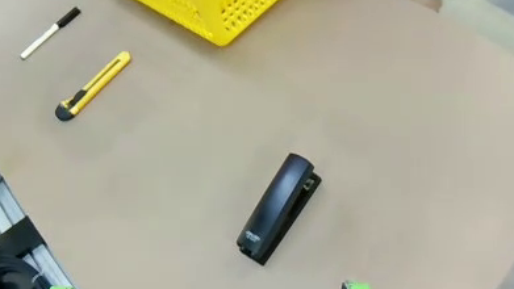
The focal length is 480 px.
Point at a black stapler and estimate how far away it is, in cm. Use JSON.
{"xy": [296, 181], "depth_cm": 48.2}
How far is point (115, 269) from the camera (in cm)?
54.6
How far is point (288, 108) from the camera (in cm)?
59.4
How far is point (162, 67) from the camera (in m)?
0.694
